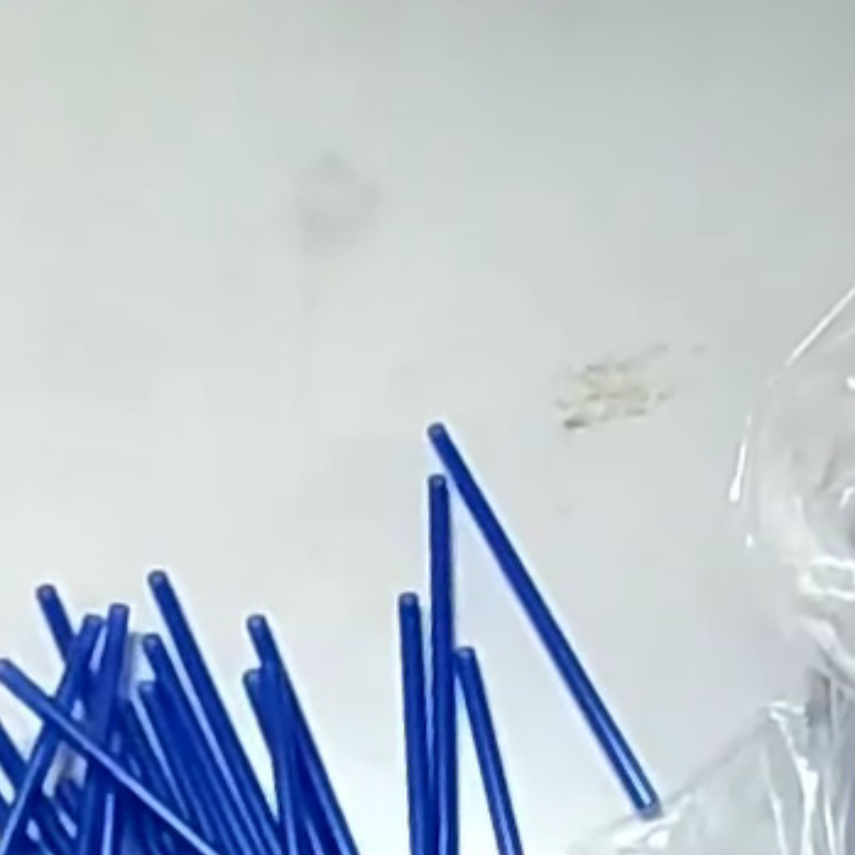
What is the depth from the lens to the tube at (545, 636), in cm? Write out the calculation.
Opposite edges: (431, 423), (654, 817)
True span across the line of sight ≈ 17.6 cm
Apparent span = √((654 − 431)² + (817 − 423)²) = 453 px
Focal length ≈ 1550 px
Depth = focal length × true span ÷ apparent span = 1550 × 17.6 ÷ 453 = 60.2 cm
